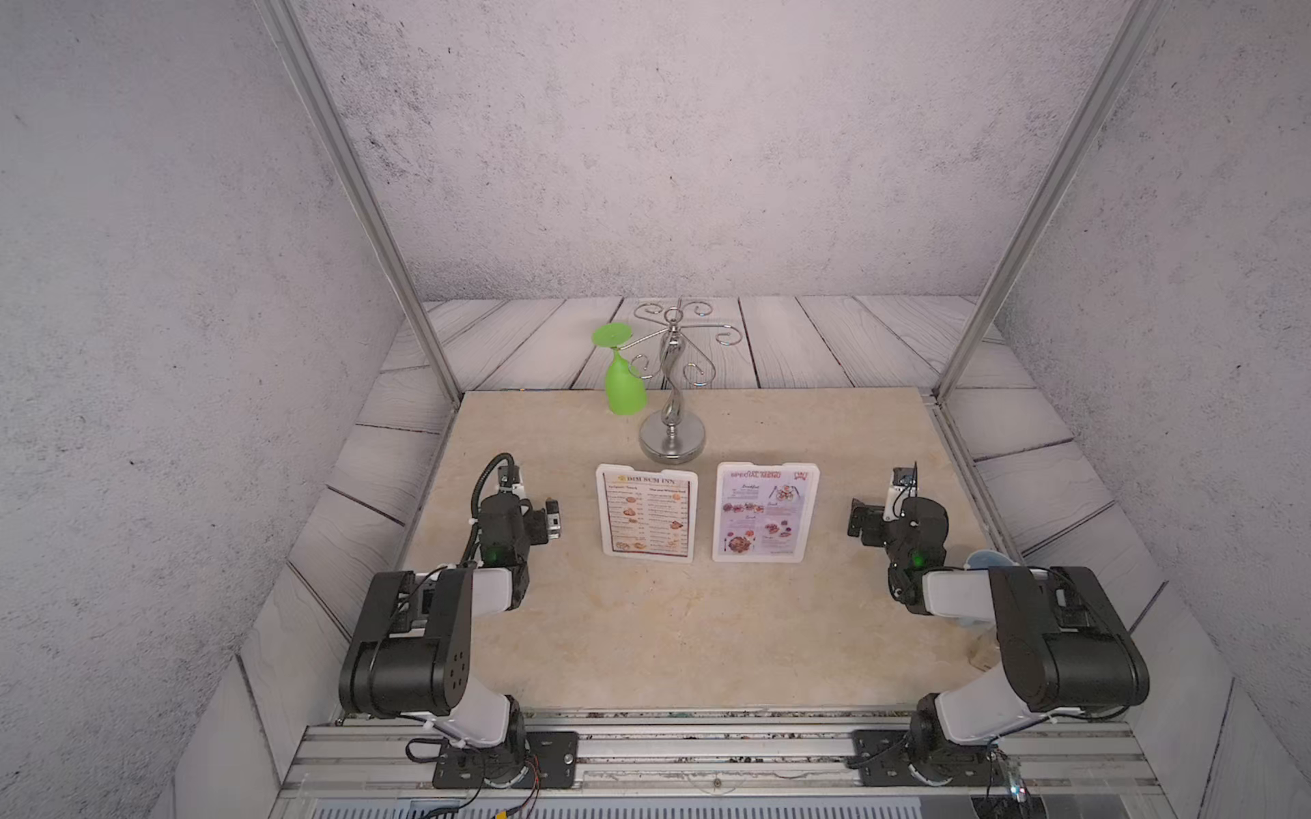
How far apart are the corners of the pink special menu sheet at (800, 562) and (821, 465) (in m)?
0.210
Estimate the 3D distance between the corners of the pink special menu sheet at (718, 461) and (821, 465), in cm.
16.7
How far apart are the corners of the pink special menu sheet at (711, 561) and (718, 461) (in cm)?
21.1
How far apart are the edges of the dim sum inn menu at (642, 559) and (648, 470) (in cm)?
20.2
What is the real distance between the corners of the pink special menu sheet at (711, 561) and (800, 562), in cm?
16.2
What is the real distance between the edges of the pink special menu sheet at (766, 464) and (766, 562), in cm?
20.7
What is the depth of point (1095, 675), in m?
0.446
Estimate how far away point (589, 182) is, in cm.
90.7
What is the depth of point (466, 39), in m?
0.747
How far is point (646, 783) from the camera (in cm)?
73.8
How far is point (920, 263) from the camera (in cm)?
102.0
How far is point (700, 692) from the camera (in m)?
0.814
